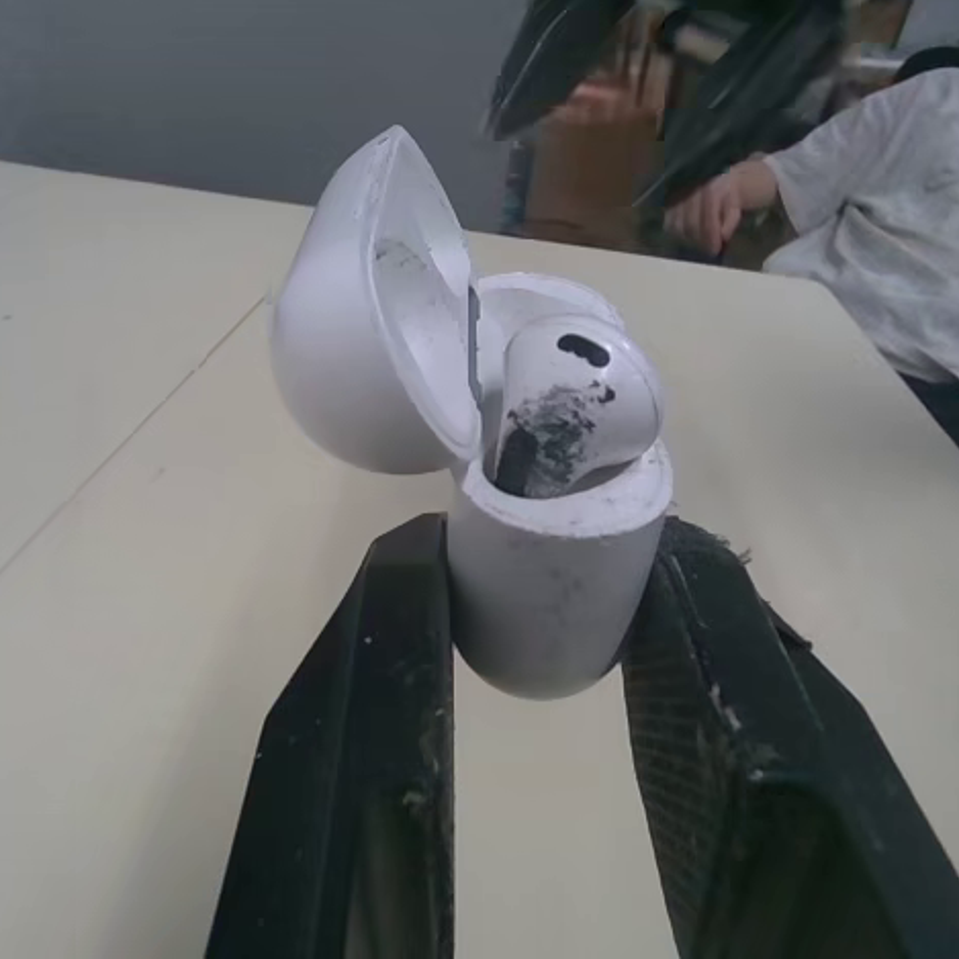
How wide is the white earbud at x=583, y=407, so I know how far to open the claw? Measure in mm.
14 mm.

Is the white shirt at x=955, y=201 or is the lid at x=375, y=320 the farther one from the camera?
The white shirt.

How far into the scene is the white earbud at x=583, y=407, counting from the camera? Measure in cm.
7 cm.

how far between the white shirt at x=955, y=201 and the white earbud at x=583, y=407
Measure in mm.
1081 mm.

